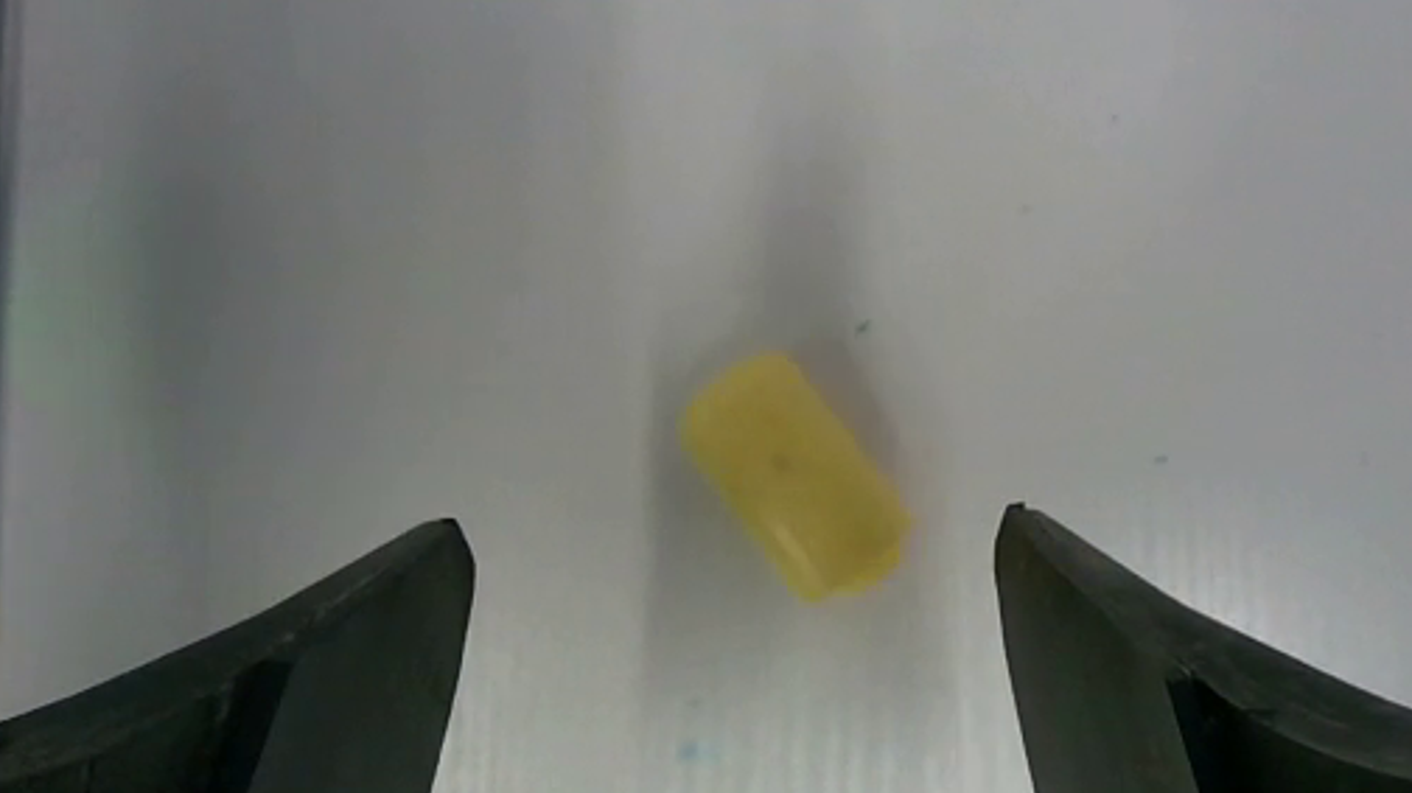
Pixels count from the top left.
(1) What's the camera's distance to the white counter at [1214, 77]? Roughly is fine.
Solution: 196 mm
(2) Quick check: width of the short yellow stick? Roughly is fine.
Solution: 24 mm
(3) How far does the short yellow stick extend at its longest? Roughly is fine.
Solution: 44 mm
